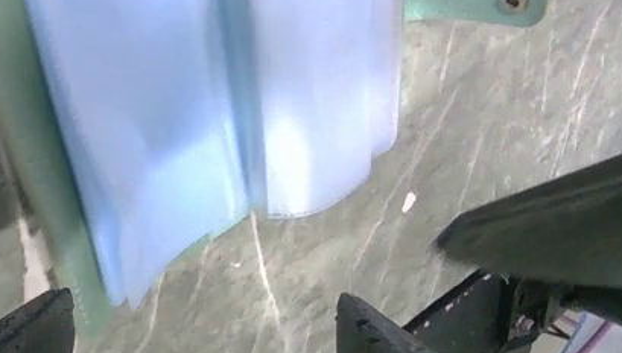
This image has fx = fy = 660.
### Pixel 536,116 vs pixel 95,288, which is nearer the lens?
Pixel 95,288

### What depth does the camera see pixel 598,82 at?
42.2 cm

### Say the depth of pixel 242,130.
20.7 cm

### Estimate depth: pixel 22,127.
16.0 cm

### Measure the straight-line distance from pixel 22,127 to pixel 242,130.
7.0 cm

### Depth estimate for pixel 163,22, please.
16.9 cm

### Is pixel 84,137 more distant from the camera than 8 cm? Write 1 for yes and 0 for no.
1

